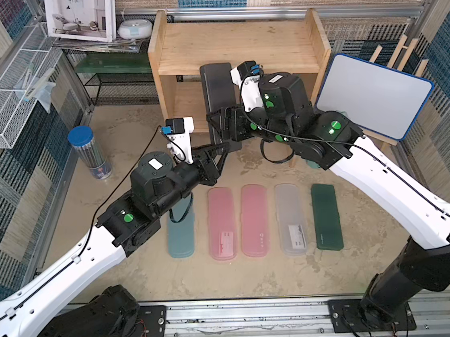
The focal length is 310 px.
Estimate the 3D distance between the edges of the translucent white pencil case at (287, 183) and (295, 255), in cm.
21.8
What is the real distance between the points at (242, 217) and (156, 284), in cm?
29.7
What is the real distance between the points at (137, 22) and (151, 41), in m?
0.309
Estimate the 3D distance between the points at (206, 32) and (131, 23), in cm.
28.5
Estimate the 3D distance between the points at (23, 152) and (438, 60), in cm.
125.8
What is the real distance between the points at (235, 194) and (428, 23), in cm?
82.4
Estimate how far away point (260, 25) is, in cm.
81.3
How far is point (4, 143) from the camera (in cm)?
65.5
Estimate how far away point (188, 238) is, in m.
0.882
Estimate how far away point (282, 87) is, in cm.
46.7
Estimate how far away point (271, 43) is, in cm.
76.3
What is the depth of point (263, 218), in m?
0.922
